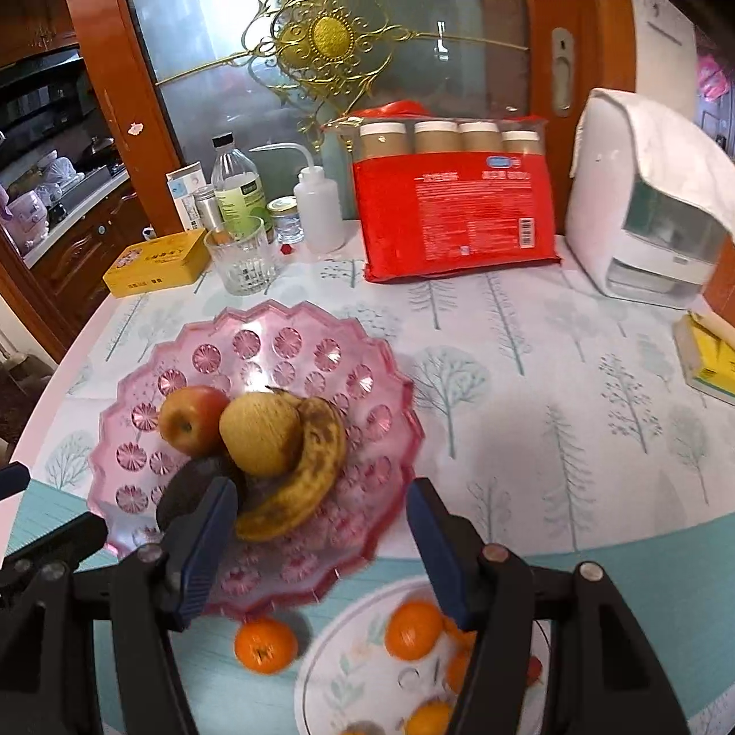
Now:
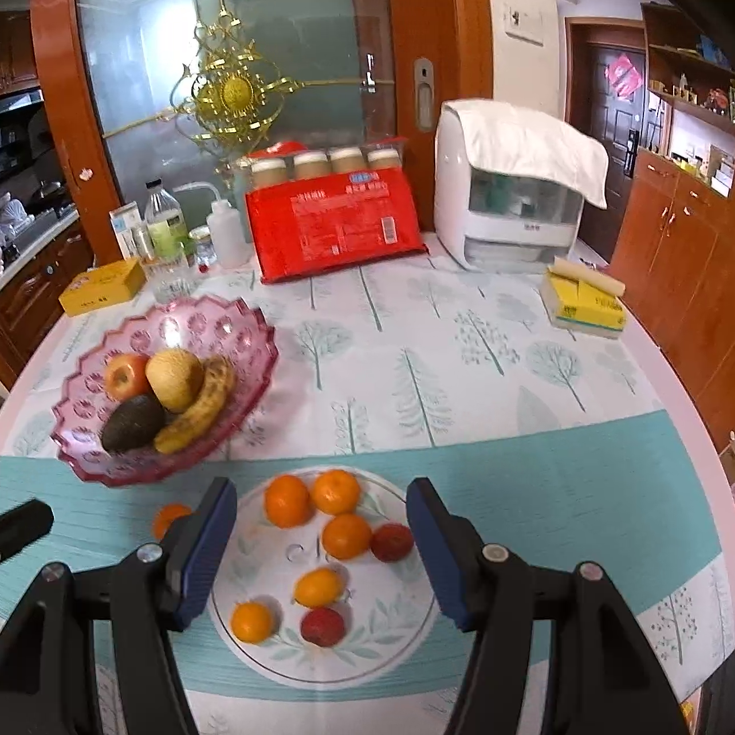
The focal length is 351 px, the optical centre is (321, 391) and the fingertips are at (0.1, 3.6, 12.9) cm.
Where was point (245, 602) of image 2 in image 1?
[344, 728]
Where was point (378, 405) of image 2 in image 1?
[522, 489]
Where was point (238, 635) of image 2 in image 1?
out of view
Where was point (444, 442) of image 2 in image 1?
[586, 545]
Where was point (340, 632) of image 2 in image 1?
out of view
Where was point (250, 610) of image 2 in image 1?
out of view
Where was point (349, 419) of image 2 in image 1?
[489, 507]
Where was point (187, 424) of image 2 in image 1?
[281, 515]
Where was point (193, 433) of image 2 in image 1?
[288, 525]
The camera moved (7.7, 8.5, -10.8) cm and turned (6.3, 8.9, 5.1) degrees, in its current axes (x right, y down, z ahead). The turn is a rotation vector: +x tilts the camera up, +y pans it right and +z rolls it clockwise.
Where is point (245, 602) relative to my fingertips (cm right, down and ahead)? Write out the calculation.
In image 1: (344, 728)
Lens distortion: too large to triangulate
Depth ≈ 23.5 cm
Right of the camera ≈ -6.0 cm
Down from the camera ≈ 16.6 cm
Offset = (right, down, depth) − fingertips = (-6.0, 16.6, 23.5) − (0.1, 3.6, 12.9) = (-6.1, 13.0, 10.6) cm
Between the fingers? no
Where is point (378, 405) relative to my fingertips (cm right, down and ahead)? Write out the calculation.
In image 1: (522, 489)
Lens distortion: too large to triangulate
Depth ≈ 37.7 cm
Right of the camera ≈ 6.3 cm
Down from the camera ≈ 1.5 cm
Offset = (right, down, depth) − fingertips = (6.3, 1.5, 37.7) − (0.1, 3.6, 12.9) = (6.2, -2.1, 24.8) cm
Between the fingers? no
